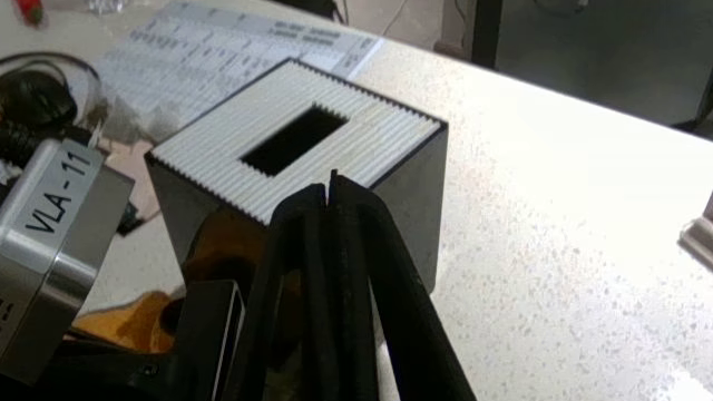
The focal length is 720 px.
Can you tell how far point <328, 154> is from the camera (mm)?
434
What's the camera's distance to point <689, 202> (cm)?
60.5
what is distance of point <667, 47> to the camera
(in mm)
1493
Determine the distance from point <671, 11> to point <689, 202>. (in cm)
94.8
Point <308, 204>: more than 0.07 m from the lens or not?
yes
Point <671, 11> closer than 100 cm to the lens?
no
